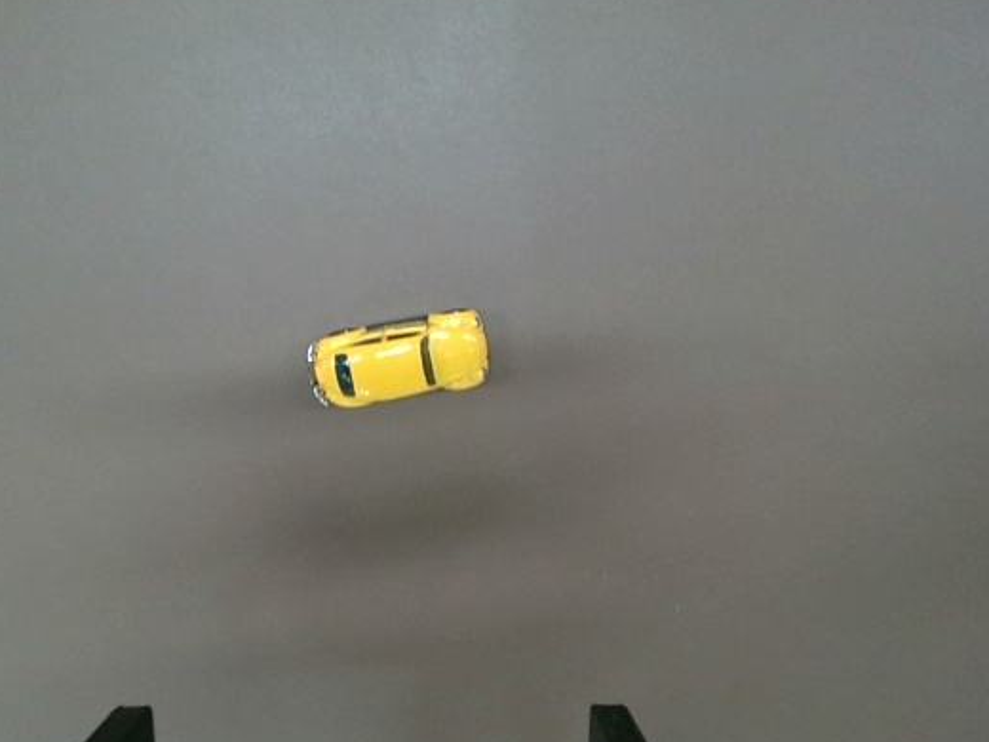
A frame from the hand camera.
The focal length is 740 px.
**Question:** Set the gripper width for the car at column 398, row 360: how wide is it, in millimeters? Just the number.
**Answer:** 43

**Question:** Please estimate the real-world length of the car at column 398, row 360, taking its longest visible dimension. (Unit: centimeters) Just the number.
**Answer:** 10.9

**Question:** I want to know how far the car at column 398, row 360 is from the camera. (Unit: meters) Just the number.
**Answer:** 0.430

